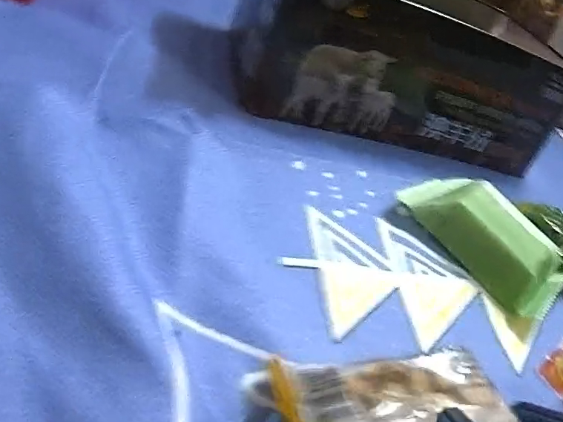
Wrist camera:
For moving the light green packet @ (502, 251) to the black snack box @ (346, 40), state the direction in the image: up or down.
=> up
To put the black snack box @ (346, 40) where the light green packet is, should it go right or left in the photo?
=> right
